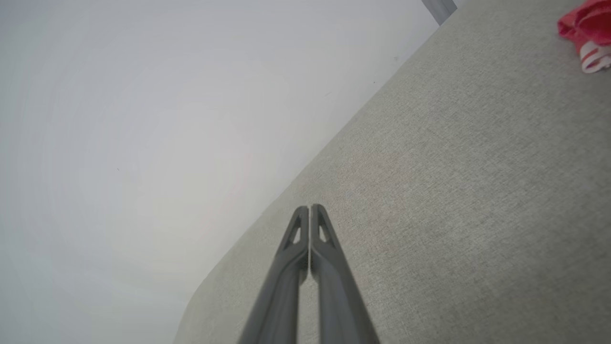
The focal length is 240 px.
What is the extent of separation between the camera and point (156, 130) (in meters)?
0.574

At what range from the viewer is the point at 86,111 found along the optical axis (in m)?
0.534

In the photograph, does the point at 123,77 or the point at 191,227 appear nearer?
the point at 123,77

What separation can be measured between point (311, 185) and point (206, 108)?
1.161 ft

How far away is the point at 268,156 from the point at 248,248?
26.3 centimetres

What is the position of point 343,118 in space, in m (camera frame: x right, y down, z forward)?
(0.099, -0.129, 0.589)

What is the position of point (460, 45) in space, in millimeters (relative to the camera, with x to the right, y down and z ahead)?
(183, -146, 270)

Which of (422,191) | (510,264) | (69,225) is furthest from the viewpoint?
(69,225)

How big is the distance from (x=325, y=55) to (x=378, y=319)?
498 millimetres

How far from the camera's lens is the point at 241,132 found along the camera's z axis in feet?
1.947

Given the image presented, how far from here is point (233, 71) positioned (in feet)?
1.710

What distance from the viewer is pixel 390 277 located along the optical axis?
0.182 metres

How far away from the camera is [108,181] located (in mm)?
608

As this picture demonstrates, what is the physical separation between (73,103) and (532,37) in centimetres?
79.6

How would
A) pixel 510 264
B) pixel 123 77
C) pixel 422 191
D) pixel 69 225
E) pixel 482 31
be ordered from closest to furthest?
pixel 510 264
pixel 422 191
pixel 482 31
pixel 123 77
pixel 69 225

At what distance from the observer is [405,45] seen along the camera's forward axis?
51.0cm

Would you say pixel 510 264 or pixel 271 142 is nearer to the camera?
pixel 510 264

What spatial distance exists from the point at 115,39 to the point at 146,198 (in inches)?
15.34

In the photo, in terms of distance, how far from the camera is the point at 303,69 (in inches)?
20.79

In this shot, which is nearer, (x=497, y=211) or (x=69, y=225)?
(x=497, y=211)

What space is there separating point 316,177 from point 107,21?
515 mm

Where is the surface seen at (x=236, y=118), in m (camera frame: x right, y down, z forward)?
(-0.166, -0.126, 0.576)

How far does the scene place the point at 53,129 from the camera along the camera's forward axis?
52.6cm
